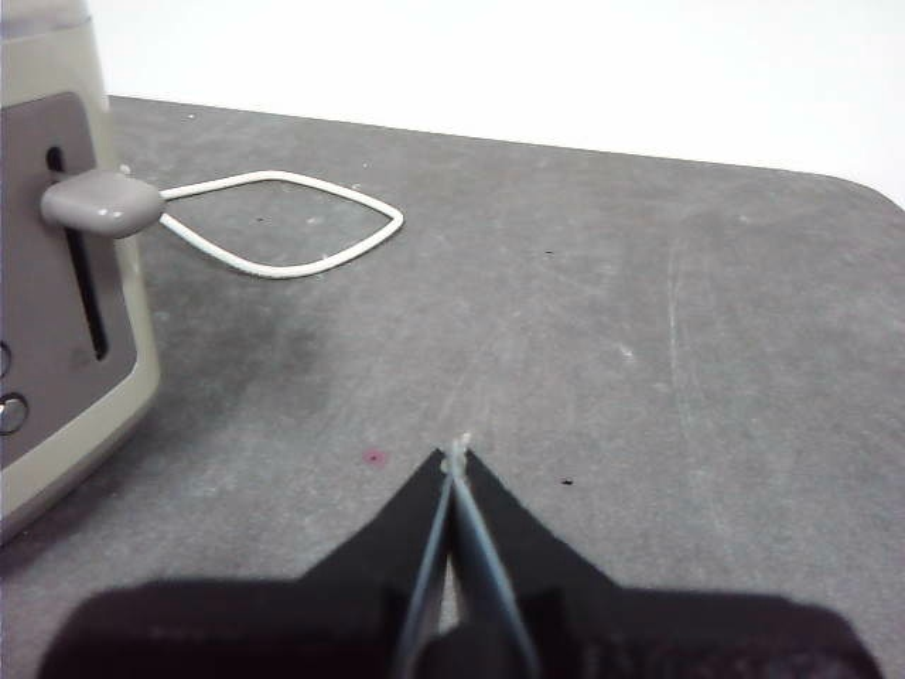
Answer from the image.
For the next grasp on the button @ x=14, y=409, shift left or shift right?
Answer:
left
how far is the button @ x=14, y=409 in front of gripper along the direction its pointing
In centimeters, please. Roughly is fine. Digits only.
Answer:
7
